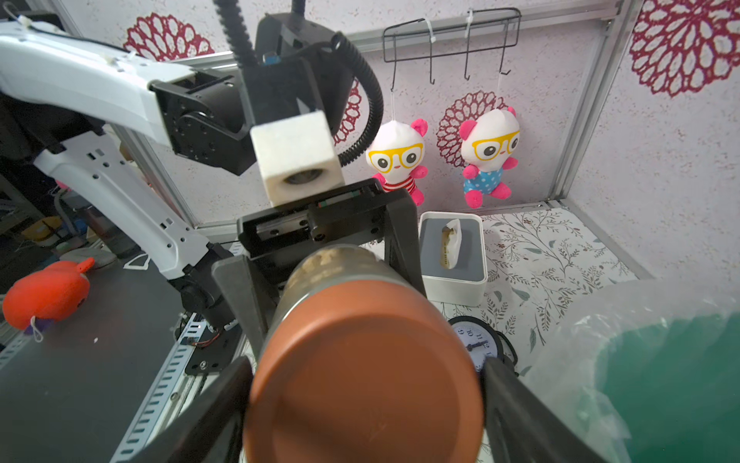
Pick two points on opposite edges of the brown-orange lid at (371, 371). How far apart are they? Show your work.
Real size ≈ 6.8 cm
Opposite edges: (256, 371), (474, 371)
Apparent size = 474 − 256 = 218 px
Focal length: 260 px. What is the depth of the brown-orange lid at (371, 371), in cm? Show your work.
Distance = focal length × real size / apparent size = 260 × 6.8 / 218 = 8.1 cm
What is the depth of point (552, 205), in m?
0.656
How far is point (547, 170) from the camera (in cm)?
66.0
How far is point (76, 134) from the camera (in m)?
0.292
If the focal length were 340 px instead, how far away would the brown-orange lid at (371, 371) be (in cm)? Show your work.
Distance = focal length × real size / apparent size = 340 × 6.8 / 218 = 10.6 cm
